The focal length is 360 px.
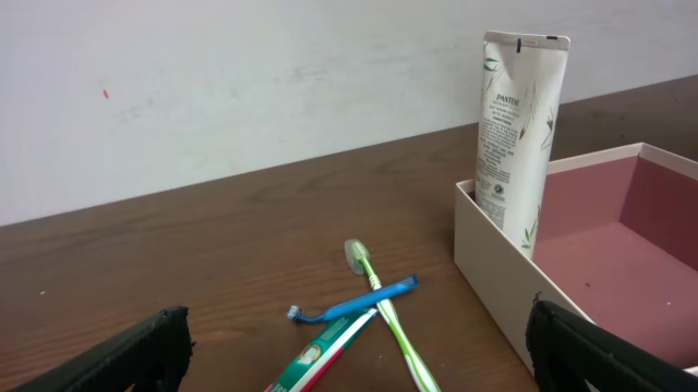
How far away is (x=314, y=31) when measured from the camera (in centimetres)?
53.4

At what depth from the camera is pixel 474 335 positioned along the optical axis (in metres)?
0.285

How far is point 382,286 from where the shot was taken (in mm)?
322

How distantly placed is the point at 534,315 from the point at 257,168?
57.9 cm

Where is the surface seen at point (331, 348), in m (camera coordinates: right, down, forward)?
(-0.017, 0.121, 0.280)

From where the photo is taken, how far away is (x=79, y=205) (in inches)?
22.82

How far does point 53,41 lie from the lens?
1.548ft

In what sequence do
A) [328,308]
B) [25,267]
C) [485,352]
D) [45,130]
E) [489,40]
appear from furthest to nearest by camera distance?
1. [45,130]
2. [25,267]
3. [328,308]
4. [485,352]
5. [489,40]

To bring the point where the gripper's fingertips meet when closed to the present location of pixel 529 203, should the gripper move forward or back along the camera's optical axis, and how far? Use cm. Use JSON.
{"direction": "forward", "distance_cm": 15.9}

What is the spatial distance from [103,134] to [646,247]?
0.710m

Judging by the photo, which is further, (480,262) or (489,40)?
(480,262)

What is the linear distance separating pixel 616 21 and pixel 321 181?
615 millimetres

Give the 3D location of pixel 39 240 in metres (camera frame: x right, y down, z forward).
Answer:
(-0.455, 0.063, 0.510)

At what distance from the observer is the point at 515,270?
23.9 centimetres

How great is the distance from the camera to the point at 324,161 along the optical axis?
23.97 inches

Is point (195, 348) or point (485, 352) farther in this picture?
point (195, 348)

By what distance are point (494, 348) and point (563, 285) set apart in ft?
0.310

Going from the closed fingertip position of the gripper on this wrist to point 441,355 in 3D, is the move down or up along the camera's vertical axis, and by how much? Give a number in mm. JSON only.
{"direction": "down", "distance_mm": 90}

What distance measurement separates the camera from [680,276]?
12.00 inches

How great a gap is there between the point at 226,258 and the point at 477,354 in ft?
0.944

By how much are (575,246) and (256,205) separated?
39.7 centimetres

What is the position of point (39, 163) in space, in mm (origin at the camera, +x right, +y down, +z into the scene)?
(-479, -51, 537)

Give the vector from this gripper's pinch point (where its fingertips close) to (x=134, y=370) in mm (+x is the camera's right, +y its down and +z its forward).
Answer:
(-44, 2, -23)

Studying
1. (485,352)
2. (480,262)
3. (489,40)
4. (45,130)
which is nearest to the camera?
(489,40)

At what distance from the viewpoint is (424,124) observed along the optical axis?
2.137ft

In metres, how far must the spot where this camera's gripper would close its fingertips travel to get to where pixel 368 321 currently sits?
0.221
